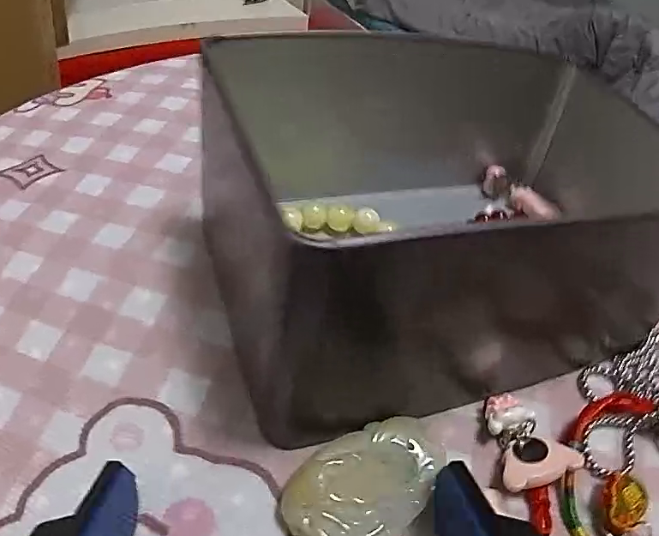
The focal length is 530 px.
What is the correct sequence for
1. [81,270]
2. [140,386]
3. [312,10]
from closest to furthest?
[140,386] < [81,270] < [312,10]

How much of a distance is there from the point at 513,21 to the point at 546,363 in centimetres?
123.5

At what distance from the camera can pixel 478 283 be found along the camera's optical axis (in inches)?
3.93

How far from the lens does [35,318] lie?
0.143 metres

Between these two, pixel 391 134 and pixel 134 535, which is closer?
pixel 134 535

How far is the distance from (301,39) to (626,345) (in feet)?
0.468

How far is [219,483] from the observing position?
0.116 m

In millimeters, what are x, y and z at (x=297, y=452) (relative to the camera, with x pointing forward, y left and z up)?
(126, 8, -45)

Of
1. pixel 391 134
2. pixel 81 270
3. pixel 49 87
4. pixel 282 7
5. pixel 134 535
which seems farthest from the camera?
pixel 282 7

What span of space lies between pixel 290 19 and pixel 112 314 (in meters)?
1.365

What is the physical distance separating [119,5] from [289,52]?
1524mm

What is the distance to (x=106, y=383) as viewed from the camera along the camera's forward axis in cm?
13.1

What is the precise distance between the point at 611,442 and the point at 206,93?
15.3cm

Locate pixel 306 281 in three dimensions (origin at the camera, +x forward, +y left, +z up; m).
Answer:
(0.085, 0.004, -0.002)

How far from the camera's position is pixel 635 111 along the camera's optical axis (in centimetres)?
16.0

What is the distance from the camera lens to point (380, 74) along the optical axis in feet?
0.541

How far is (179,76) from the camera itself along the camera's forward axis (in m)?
0.266

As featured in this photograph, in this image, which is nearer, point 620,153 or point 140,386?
point 140,386

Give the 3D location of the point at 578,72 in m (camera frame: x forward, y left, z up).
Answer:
(0.181, -0.097, 0.078)

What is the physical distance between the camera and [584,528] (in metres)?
0.118

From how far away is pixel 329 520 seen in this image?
0.111m

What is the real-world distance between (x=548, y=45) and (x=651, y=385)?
1147mm

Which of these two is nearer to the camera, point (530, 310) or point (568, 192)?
point (530, 310)
